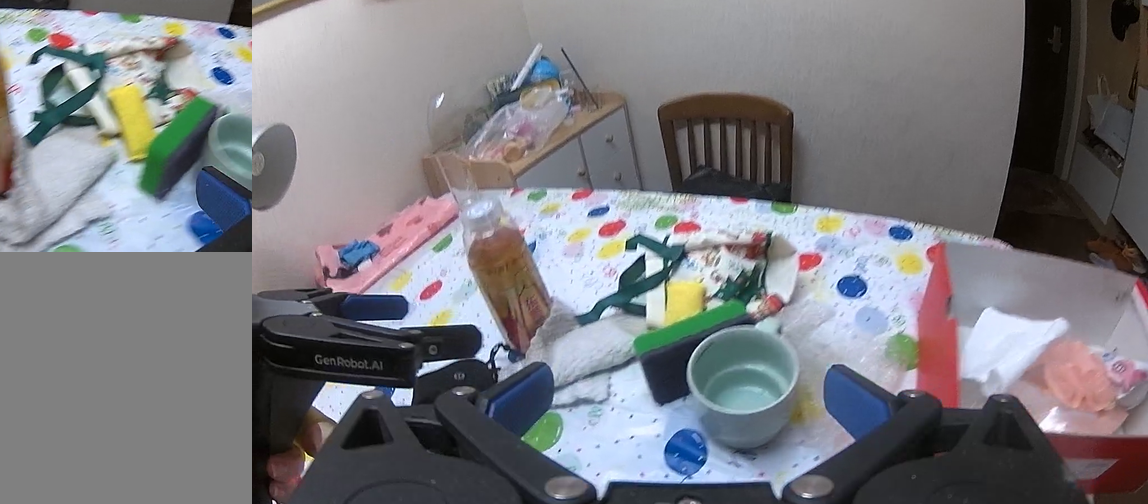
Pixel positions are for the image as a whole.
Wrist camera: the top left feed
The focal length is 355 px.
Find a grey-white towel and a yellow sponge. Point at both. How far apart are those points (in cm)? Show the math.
Grey-white towel: pixel (46, 191), depth ≈ 31.4 cm
Yellow sponge: pixel (132, 119), depth ≈ 39.8 cm
Offset across the image ≈ 10.6 cm
Depth offset = 39.8 - 31.4 = 8.4 cm
Distance = sqrt(offset across the image^2 + depth offset^2) = sqrt(10.6^2 + 8.4^2) = 13.5 cm
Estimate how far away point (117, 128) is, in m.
0.40
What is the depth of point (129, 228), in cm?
31.8
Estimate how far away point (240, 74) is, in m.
0.54
